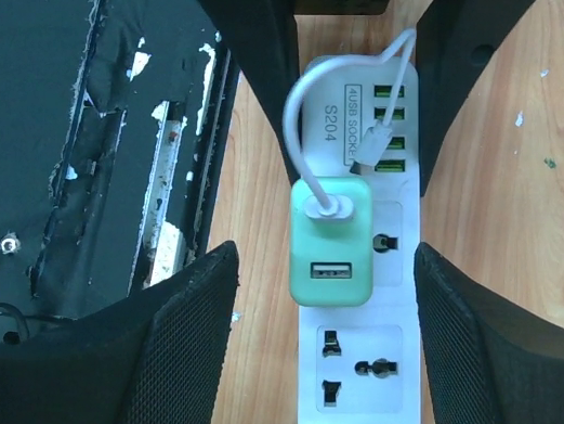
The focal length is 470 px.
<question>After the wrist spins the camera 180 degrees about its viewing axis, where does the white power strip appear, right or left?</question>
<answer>Left</answer>
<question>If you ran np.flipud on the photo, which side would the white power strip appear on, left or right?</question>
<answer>Right</answer>
